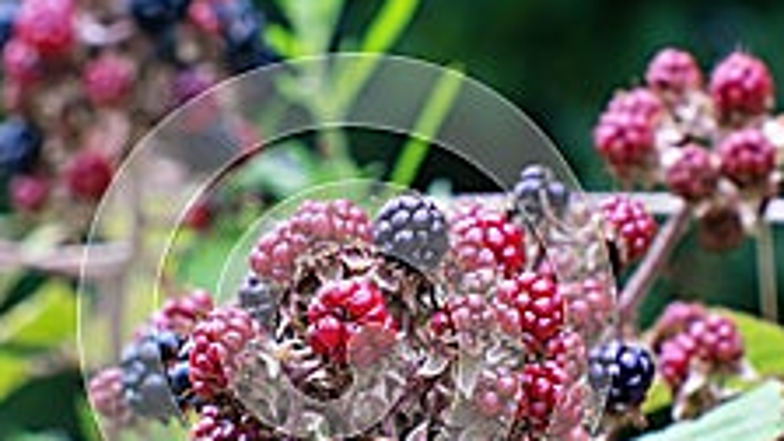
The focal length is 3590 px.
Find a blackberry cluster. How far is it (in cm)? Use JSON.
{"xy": [428, 428], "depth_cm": 64.8}
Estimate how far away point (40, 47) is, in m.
0.929
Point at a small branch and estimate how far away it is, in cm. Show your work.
Location: (652, 264)
Endpoints: (621, 320), (687, 208)
Apparent size = √((687 − 621)² + (320 − 208)²) = 130 px
True size ≈ 2.7 cm
Depth = focal length × true size ÷ apparent size = 3590 × 2.7 ÷ 130 = 74.6 cm
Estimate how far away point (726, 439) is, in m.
0.694
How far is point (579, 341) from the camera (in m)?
0.672
